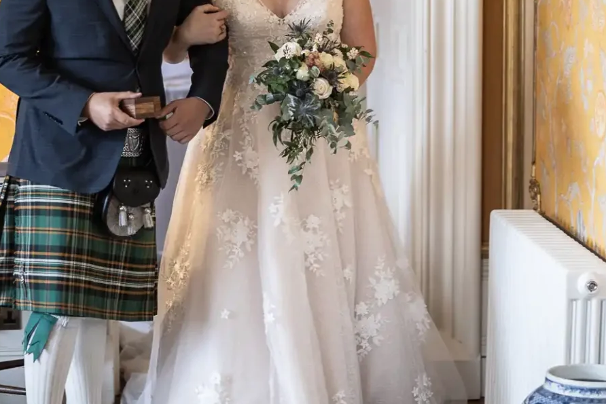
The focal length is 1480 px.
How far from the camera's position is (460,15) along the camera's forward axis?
182 inches

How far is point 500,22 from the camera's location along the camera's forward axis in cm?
476

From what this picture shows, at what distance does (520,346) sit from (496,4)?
131cm

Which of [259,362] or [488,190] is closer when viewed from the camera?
[259,362]

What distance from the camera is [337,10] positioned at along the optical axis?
4.17m

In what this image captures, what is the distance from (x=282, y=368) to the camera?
3.96 meters

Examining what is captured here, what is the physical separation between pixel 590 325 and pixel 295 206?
0.94 meters

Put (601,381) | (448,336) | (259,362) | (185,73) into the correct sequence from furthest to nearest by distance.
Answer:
(185,73) → (448,336) → (259,362) → (601,381)

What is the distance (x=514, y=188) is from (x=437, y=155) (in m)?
0.27

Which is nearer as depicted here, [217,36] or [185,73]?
[217,36]

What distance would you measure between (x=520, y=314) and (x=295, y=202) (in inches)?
27.1

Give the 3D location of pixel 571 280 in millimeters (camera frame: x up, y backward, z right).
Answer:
(-187, -3511, 637)

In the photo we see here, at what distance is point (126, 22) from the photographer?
12.5 ft

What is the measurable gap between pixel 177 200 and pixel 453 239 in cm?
99

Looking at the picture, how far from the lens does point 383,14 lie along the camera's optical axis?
5.08m

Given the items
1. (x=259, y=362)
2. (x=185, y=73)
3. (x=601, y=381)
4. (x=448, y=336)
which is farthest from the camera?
(x=185, y=73)

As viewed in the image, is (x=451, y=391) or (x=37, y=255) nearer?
(x=37, y=255)

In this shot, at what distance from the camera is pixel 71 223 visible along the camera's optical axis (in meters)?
3.78

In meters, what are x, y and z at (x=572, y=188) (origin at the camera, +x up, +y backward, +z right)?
(0.04, -4.13, 0.75)

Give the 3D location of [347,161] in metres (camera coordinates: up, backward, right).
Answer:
(0.12, -4.24, 0.13)

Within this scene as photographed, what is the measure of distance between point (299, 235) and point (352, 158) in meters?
0.33

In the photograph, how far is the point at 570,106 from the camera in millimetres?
4129

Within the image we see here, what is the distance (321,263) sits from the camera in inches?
163
